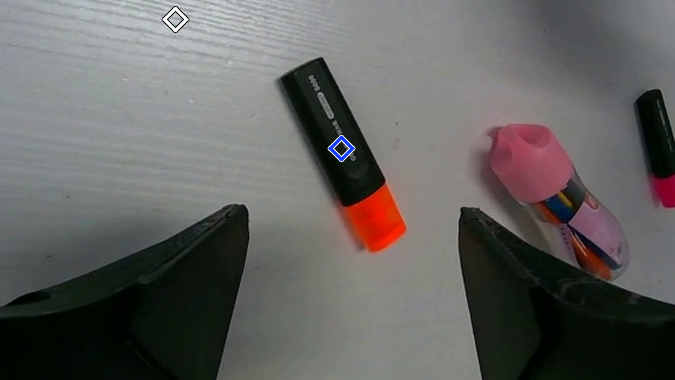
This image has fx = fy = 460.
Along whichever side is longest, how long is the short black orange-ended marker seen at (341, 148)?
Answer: 10.5cm
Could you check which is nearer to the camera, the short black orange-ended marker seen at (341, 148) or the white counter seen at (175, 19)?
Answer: the white counter
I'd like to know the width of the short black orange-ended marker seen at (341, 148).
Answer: 2.6cm
